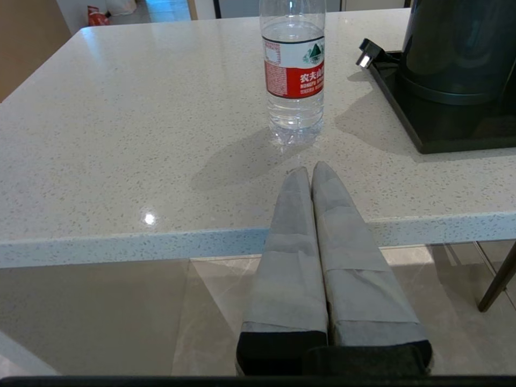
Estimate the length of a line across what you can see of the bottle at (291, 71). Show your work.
True span ≈ 5.9 cm
Edges: (265, 71), (323, 71)
Span in pixels = 323 - 265 = 58 px
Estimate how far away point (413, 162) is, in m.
0.381
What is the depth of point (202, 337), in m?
1.247
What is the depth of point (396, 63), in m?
0.534
